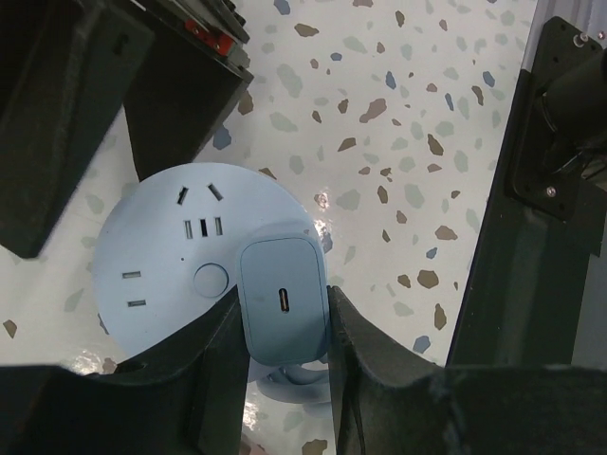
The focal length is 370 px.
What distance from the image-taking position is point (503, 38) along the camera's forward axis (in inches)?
13.90

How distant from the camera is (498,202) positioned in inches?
12.49

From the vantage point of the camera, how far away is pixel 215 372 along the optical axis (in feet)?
0.28

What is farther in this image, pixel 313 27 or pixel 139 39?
pixel 313 27

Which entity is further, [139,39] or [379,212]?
[379,212]

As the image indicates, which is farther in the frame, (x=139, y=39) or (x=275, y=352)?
(x=275, y=352)

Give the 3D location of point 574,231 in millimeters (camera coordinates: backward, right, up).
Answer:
(-334, 242, -1)

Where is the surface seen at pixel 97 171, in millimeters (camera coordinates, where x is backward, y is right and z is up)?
(-230, -133, 37)

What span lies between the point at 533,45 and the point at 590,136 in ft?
0.39

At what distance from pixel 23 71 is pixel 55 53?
0.034ft

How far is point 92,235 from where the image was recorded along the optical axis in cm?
22.4

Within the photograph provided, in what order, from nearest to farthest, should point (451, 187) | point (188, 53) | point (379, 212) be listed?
point (188, 53)
point (379, 212)
point (451, 187)

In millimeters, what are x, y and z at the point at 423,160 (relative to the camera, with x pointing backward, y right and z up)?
(-304, 94, 58)

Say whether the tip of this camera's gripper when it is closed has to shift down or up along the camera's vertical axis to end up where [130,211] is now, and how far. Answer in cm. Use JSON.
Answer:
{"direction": "up", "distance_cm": 3.2}

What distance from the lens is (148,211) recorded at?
0.490 feet

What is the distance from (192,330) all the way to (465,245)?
0.858 ft

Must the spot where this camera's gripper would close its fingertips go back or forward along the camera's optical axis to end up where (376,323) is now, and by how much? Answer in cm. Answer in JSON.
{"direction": "forward", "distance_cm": 12.2}

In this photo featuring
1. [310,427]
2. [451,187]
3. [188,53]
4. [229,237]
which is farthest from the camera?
[451,187]

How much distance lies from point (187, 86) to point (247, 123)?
82 millimetres

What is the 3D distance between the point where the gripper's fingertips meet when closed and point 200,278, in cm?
3.7

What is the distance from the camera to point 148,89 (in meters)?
0.18

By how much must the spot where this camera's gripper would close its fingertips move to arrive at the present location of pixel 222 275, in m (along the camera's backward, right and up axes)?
(-0.006, -0.028, 0.006)

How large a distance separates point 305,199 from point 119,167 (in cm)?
12.5

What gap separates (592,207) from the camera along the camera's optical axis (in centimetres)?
34.5

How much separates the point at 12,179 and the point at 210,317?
0.216 feet

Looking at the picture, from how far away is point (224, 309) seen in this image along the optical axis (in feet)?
0.37

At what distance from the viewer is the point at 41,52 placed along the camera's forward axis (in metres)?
0.09
